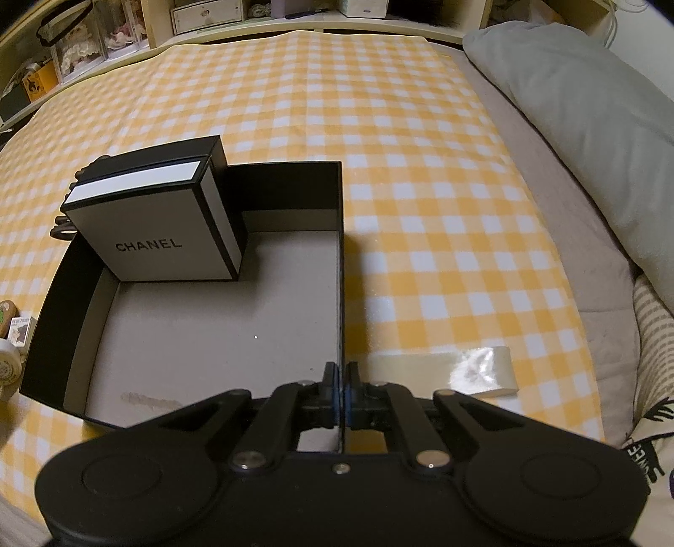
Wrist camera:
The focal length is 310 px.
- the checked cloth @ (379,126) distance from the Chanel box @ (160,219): 252 mm
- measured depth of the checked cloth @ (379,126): 308 mm
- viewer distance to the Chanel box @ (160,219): 155 mm
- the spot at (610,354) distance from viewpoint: 200 mm
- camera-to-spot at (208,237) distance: 172 mm
